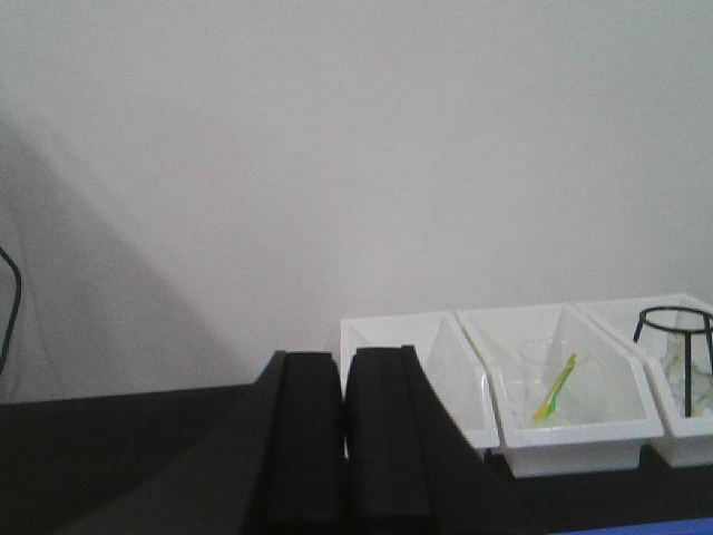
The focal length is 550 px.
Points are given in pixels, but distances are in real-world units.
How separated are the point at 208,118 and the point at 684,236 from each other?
0.695m

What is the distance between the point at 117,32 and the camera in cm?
73.5

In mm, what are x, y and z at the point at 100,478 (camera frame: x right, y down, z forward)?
(-283, 274, 641)

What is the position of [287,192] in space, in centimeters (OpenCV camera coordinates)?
(-8.1, -7.2, 77.9)

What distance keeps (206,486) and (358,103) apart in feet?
2.358

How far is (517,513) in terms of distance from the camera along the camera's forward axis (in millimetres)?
69

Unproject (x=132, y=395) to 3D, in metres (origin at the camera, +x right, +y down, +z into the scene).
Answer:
(-0.320, 0.229, 0.831)

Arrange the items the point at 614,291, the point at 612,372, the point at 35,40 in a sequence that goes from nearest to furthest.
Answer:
the point at 612,372 < the point at 35,40 < the point at 614,291

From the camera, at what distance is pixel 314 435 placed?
9.0 centimetres

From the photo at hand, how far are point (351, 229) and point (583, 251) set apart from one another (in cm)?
33.7

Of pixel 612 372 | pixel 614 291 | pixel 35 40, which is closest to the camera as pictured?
pixel 612 372

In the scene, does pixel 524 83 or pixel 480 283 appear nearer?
pixel 524 83

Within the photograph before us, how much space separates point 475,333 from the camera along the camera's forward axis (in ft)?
2.237

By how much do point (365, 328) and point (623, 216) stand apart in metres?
0.400

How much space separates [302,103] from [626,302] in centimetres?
51.8

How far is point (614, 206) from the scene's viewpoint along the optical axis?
0.785 metres

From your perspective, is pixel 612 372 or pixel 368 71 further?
pixel 368 71

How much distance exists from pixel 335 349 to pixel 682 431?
45.0 centimetres

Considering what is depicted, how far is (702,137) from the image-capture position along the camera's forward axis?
2.509ft

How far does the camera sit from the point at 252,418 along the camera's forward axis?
3.55 inches

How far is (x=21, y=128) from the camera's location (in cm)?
76.0

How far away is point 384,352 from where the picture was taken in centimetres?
11.1

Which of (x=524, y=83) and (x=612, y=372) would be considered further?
(x=524, y=83)
